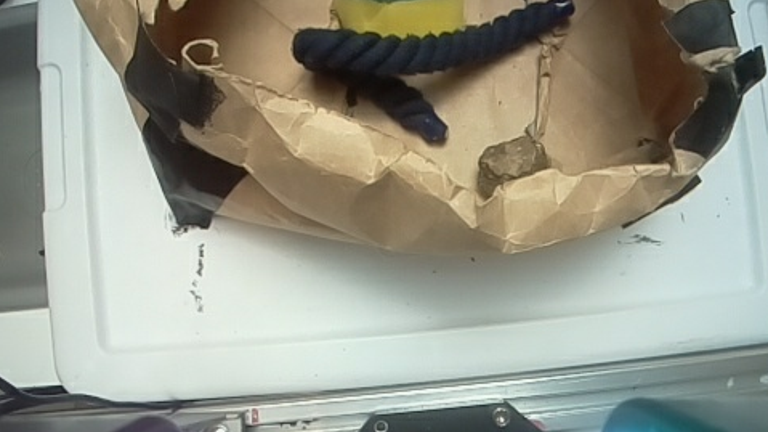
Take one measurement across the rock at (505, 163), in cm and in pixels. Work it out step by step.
True size ≈ 3.5 cm
Endpoints: (479, 176), (542, 145)
Size in the image = √((542 - 479)² + (176 - 145)²) = 70 px
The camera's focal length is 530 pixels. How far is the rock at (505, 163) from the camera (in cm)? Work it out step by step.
Distance = focal length × true size / size in the image = 530 × 3.5 / 70 = 26.5 cm
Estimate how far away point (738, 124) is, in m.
0.286
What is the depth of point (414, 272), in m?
0.286
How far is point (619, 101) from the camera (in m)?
0.281
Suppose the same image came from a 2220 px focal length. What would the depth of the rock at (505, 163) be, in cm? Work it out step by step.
Distance = focal length × true size / size in the image = 2220 × 3.5 / 70 = 111.0 cm
